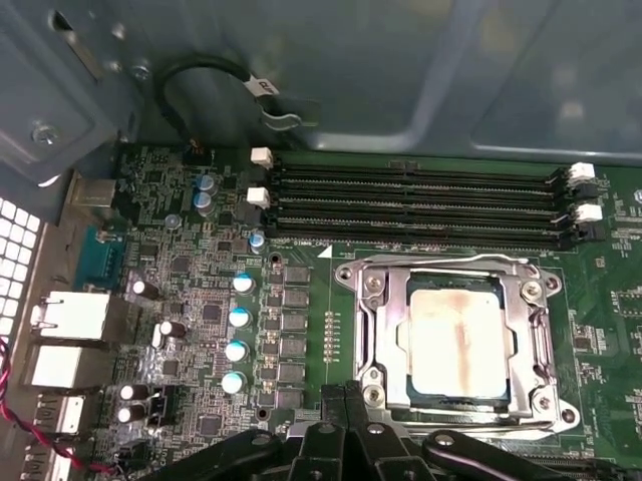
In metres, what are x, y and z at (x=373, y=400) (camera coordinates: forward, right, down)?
(0.159, 0.022, 0.063)

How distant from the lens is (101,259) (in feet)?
0.570

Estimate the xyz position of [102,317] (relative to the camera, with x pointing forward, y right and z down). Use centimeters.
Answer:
(14.6, -8.0, 2.7)

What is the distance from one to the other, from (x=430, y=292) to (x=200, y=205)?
0.110 metres

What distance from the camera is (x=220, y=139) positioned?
0.194 m

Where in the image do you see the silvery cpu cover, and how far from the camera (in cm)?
(386, 332), 16.7 cm

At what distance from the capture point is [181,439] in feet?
0.521

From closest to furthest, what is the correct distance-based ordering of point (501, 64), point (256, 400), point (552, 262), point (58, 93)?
point (58, 93)
point (501, 64)
point (256, 400)
point (552, 262)

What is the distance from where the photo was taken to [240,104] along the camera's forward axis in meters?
0.170

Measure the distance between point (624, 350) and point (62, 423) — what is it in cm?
23.1

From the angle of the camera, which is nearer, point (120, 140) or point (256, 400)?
point (256, 400)

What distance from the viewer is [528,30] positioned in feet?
0.420

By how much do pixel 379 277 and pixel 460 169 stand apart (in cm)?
7.0

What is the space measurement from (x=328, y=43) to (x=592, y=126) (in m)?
0.124

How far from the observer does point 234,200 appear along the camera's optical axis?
190 millimetres

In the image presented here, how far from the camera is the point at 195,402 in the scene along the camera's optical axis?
0.535 feet

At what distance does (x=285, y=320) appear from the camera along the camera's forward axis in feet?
0.549

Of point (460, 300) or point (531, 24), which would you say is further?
point (460, 300)
